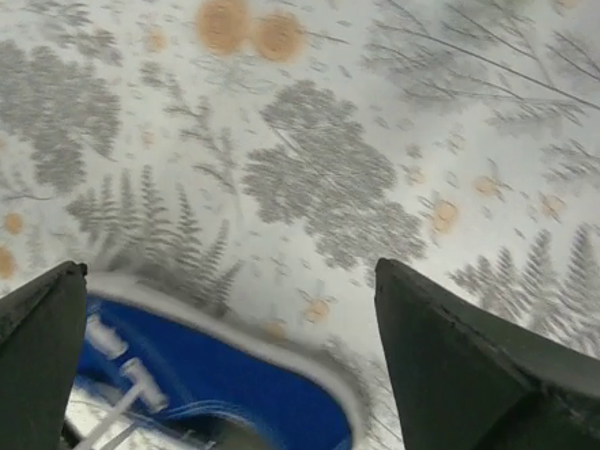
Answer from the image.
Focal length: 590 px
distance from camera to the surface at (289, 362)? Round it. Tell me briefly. Estimated at 37 centimeters.
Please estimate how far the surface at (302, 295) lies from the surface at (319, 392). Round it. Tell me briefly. It's about 6 centimeters.
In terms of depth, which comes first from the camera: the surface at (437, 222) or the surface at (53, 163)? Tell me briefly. That's the surface at (437, 222).
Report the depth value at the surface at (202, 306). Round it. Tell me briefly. It's roughly 40 centimeters from the lens.
